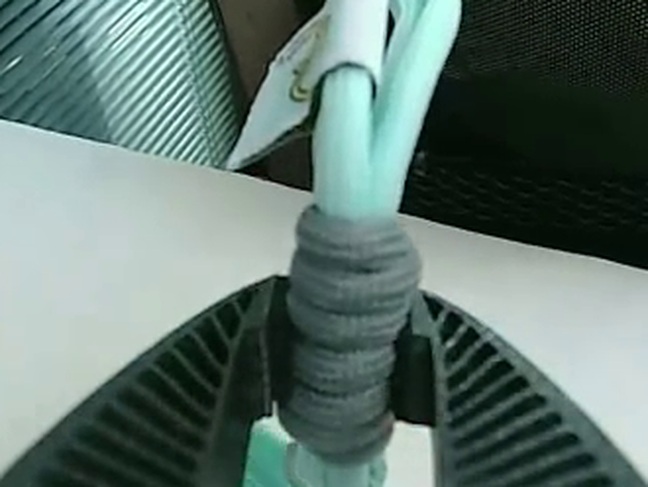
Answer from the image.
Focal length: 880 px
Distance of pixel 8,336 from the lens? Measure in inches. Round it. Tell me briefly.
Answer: Close to 21 inches.
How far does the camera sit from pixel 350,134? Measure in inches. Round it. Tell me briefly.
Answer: It's 5 inches away.
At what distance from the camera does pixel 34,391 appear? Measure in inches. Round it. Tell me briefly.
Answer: Roughly 20 inches from the viewpoint.
